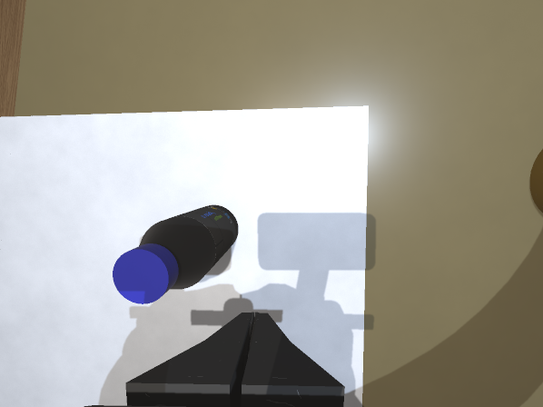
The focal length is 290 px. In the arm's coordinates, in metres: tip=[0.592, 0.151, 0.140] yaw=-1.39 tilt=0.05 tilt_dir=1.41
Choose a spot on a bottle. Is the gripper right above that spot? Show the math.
Bottle: pixel (175, 253)
Where the gripper would land: (276, 243)
Gap right in the image ≈ -0.051 m
Gap up in the image ≈ 0.022 m (measured parallel to the ground, though from here the point appears below the landing spot)
Image right, in the arm's axes = (cos(yaw), sin(yaw)) = (cos(-1.39), sin(-1.39)) = (0.180, -0.984)
Image up, in the arm's axes = (-sin(yaw), cos(yaw)) = (0.984, 0.180)
Move = gap right · image right + gap up · image up = -0.051 · (0.180, -0.984) + 0.022 · (0.984, 0.180) = (0.012, 0.054) m
Target = tip + move = (0.592, 0.151) + (0.012, 0.054) = (0.604, 0.205) m
Distance to move = √(0.012² + 0.054²) = 0.055 m
Lined up (within 0.02 m)? 0.055 ≥ 0.02, so no
